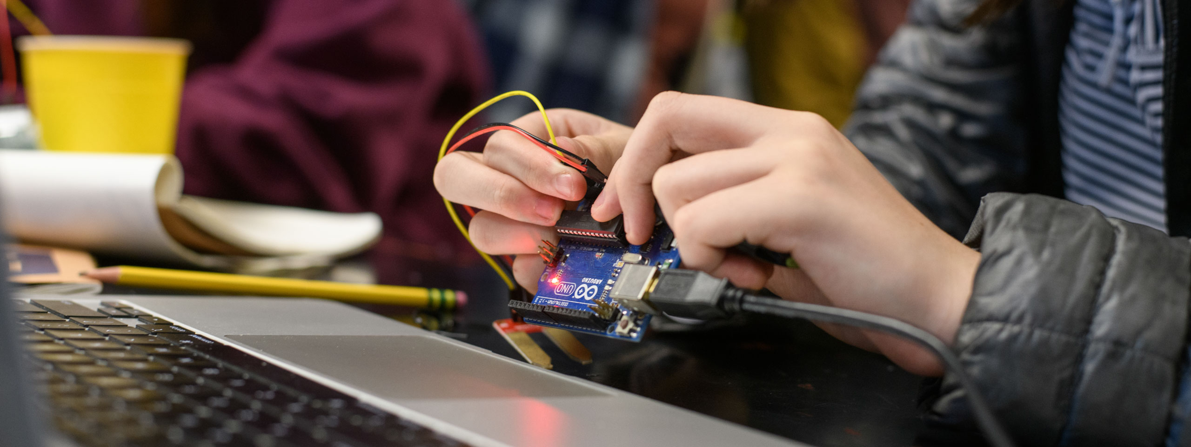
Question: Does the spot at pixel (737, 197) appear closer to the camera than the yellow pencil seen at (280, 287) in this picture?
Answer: yes

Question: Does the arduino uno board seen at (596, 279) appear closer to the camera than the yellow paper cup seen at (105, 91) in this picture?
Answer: yes

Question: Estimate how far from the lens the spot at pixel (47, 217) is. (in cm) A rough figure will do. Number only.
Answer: 39

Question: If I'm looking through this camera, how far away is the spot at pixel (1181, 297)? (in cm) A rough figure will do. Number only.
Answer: 23

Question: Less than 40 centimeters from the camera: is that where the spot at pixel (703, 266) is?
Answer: yes

